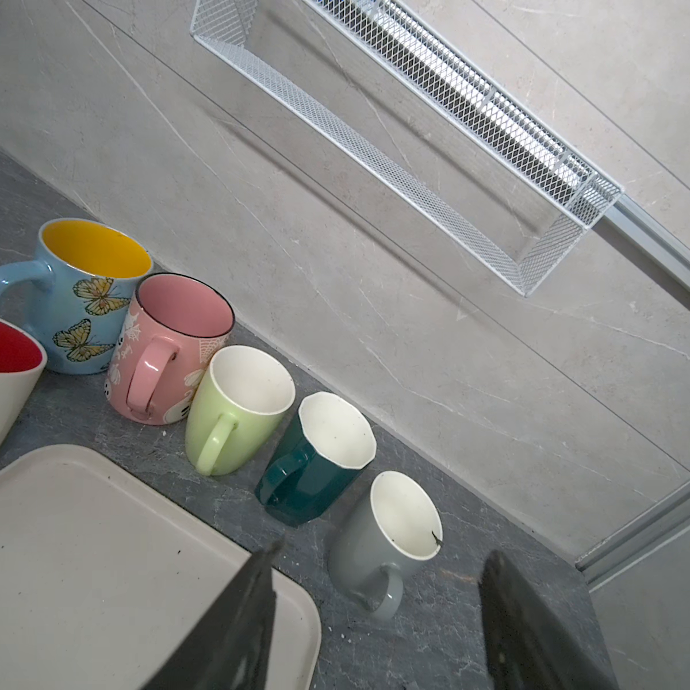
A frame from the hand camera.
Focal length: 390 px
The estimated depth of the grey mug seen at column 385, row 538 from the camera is 32.4 cm.
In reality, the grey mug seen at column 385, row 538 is 7.7 cm wide.
